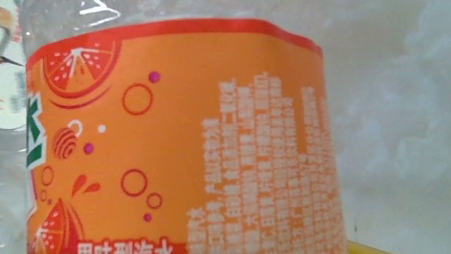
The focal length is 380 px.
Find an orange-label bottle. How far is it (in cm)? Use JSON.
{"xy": [186, 214], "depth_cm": 5.3}
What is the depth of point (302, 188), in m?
0.062
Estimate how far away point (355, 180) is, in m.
0.175
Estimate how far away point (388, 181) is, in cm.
17.1
